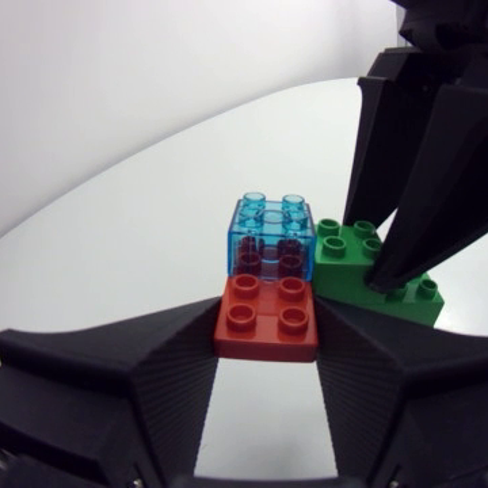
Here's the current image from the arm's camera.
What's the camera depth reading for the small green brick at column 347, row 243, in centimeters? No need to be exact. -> ~12 centimeters
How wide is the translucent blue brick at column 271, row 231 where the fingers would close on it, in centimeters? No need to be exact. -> ~3 centimeters
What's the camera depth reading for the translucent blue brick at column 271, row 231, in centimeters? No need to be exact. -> ~11 centimeters
